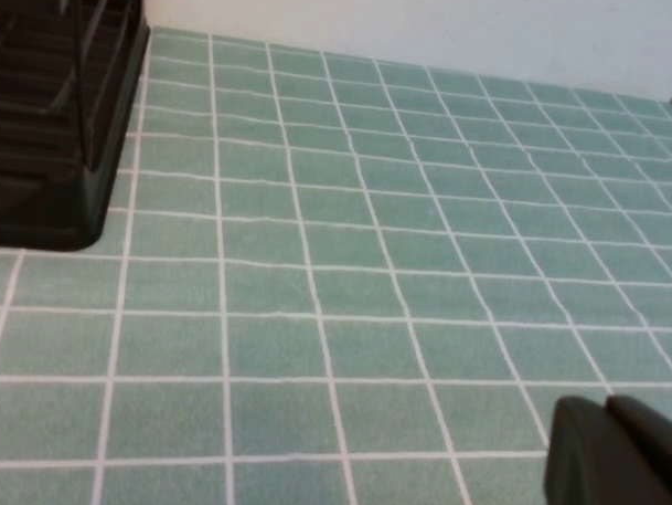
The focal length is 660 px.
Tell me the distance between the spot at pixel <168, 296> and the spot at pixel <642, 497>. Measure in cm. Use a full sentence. As the crow flies, the spot at pixel <168, 296> to the spot at pixel <642, 497> is 27.5 cm.
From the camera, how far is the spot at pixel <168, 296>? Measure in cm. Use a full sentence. The range from the camera to the spot at pixel <168, 296> is 32.8 cm.
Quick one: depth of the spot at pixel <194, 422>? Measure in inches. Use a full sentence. From where the picture was taken, the spot at pixel <194, 422> is about 11.0 in away.
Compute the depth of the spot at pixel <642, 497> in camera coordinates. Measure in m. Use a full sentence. Measured from the camera, the spot at pixel <642, 497> is 0.081 m away.
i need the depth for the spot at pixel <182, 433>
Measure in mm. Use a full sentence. Seen from the camera, the spot at pixel <182, 433> lies at a depth of 275 mm.
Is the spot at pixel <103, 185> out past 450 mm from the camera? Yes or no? No
